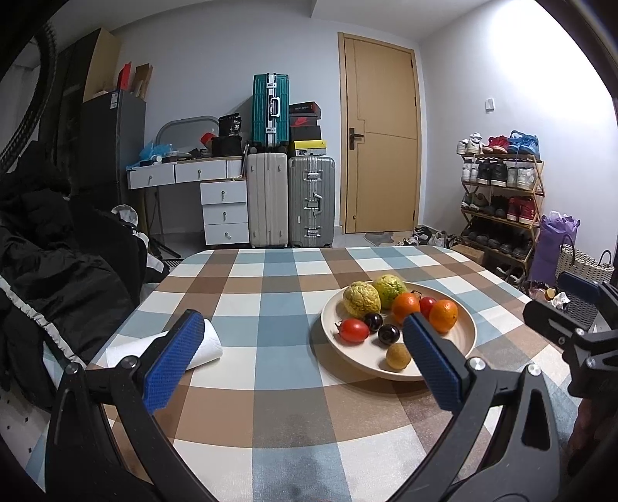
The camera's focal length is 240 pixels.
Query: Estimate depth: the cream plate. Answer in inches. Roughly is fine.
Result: 10 inches
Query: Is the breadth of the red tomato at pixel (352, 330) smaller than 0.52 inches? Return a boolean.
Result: false
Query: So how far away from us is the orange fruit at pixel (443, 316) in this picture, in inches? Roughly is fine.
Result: 11 inches
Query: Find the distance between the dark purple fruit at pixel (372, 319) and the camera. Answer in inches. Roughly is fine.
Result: 11 inches
